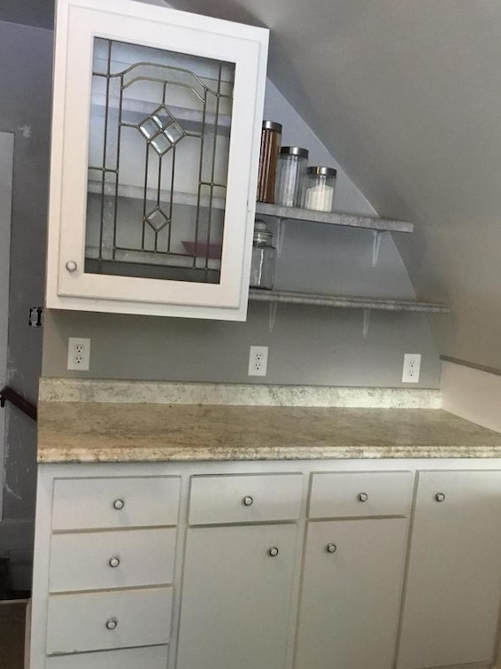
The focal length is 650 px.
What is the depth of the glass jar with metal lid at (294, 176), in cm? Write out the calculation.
Edges: (296, 146), (284, 206)
True span ≈ 20.0 cm
Span in pixels = √((296 − 284)² + (206 − 146)²) = 61 px
Distance from the camera = focal length × true span / span in pixels = 650 × 20.0 / 61 = 213.1 cm
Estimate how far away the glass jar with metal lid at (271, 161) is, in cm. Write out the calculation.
Edges: (272, 121), (265, 203)
True span ≈ 25.9 cm
Span in pixels = √((272 − 265)² + (203 − 121)²) = 82 px
Distance from the camera = focal length × true span / span in pixels = 650 × 25.9 / 82 = 205.3 cm
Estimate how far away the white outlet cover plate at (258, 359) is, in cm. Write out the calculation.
Edges: (259, 346), (257, 376)
True span ≈ 11.3 cm
Span in pixels = √((259 − 257)² + (376 − 346)²) = 30 px
Distance from the camera = focal length × true span / span in pixels = 650 × 11.3 / 30 = 244.8 cm
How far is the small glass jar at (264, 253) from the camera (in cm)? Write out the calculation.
Edges: (265, 222), (260, 289)
True span ≈ 22.4 cm
Span in pixels = √((265 − 260)² + (289 − 222)²) = 67 px
Distance from the camera = focal length × true span / span in pixels = 650 × 22.4 / 67 = 217.3 cm
